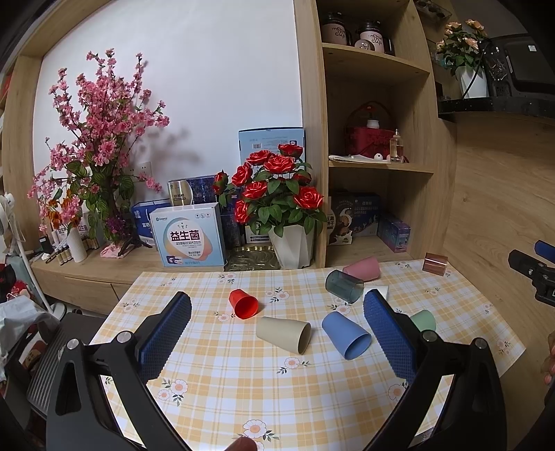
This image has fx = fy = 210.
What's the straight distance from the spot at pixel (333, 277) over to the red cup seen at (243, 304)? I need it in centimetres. 25.4 centimetres
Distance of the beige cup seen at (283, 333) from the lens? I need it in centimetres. 39.3 centimetres
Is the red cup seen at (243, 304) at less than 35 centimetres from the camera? no
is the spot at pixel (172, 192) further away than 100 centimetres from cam no
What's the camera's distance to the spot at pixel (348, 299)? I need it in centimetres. 54.0 centimetres
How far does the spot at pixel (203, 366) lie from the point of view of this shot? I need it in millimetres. 368 millimetres
